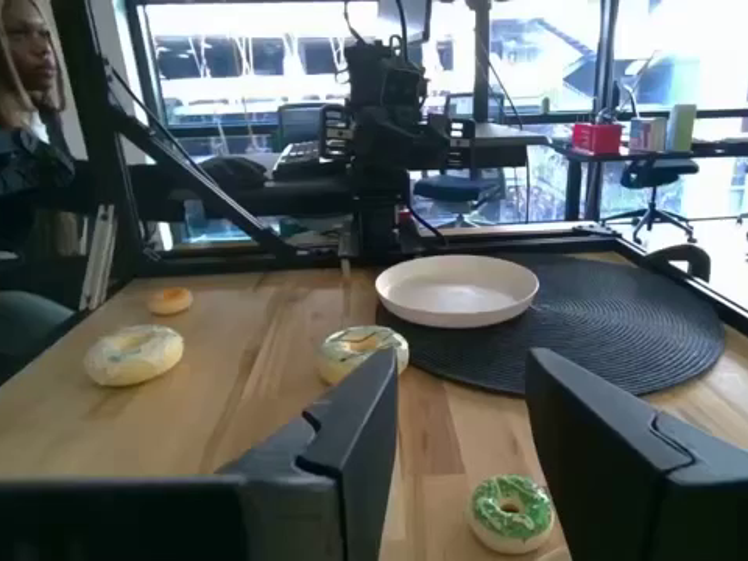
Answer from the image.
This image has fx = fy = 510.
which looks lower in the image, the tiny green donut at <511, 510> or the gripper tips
the tiny green donut at <511, 510>

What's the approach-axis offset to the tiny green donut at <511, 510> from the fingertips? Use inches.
roughly 5.1 in

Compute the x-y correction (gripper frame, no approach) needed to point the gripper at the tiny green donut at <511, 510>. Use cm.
right 4.1 cm; down 17.0 cm

